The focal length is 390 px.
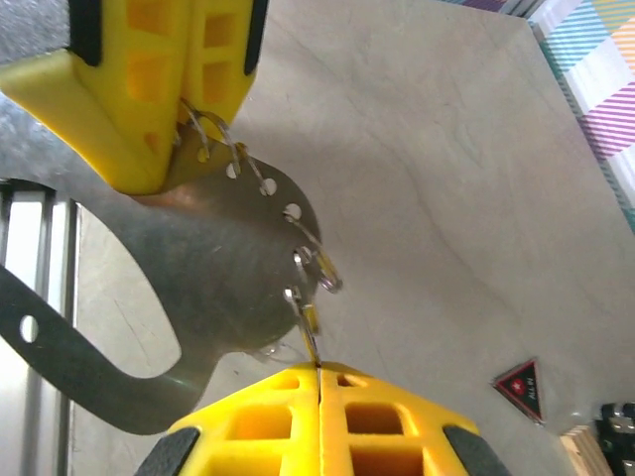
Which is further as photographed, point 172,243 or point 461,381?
point 461,381

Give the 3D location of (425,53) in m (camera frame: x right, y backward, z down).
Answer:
(0.167, -0.575, -0.277)

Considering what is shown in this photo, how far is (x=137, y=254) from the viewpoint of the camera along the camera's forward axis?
0.107 meters

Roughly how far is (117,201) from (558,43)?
0.835 metres

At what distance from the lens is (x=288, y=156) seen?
0.426 meters

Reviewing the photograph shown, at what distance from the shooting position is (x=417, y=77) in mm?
548

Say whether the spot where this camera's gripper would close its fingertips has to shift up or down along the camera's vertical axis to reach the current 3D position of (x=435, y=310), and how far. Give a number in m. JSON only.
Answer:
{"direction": "down", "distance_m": 0.040}

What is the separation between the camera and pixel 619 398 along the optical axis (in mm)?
435

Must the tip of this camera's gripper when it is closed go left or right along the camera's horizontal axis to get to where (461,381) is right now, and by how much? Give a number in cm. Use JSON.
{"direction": "right", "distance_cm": 14.6}

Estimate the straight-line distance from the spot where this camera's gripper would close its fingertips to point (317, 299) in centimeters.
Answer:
28.1

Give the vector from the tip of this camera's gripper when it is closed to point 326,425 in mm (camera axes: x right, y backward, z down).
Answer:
(1, 29, -4)

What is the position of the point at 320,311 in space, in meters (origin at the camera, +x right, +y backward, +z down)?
(0.008, -0.368, 0.068)

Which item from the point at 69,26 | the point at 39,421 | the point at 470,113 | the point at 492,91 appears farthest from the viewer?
the point at 492,91

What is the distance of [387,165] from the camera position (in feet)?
1.529

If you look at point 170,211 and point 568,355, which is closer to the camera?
point 170,211

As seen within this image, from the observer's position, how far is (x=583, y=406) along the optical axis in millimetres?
416

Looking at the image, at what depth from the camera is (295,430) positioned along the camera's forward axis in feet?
0.209

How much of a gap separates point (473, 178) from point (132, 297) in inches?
16.57

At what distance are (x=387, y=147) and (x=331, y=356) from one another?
10.31 inches

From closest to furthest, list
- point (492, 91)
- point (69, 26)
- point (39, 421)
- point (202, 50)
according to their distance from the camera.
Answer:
point (69, 26) < point (202, 50) < point (39, 421) < point (492, 91)

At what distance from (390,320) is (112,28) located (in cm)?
35.5

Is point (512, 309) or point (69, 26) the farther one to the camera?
point (512, 309)

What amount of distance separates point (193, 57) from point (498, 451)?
1.385ft

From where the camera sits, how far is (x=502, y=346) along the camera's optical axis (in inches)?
16.32

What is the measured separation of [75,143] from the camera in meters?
0.087

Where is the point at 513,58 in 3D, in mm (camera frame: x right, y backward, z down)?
(336, -646, -304)

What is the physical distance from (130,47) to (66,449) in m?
0.300
